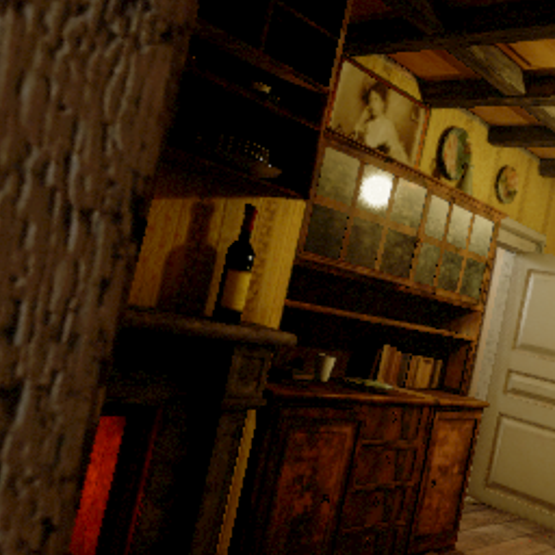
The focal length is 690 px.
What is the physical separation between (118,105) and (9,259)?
0.14m

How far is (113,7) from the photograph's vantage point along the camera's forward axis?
0.55m

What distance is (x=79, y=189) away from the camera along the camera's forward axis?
21.8 inches

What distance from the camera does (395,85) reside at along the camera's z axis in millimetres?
4270

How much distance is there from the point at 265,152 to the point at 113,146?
6.81ft

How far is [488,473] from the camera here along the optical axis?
5.50 m

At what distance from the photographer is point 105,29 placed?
548 millimetres

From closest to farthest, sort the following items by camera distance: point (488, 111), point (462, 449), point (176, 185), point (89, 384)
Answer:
1. point (89, 384)
2. point (176, 185)
3. point (462, 449)
4. point (488, 111)

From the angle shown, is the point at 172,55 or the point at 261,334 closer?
the point at 172,55

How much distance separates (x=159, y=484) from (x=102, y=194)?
2398 mm

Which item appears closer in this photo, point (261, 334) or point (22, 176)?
point (22, 176)

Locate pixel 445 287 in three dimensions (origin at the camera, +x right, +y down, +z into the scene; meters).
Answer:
(1.05, 0.06, 4.14)

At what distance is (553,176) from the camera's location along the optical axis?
5.55 metres

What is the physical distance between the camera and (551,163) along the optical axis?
5.49m

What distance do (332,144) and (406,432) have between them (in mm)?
1667

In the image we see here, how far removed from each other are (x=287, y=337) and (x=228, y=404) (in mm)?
351

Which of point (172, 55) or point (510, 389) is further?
point (510, 389)

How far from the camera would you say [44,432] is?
563 millimetres

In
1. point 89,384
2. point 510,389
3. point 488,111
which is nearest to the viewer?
point 89,384

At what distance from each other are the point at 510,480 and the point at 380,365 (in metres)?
2.06

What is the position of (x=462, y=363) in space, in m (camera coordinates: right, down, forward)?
(1.24, 0.57, 4.46)

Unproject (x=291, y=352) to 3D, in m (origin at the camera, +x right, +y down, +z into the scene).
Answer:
(0.11, 0.41, 3.86)

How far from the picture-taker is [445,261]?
410 cm
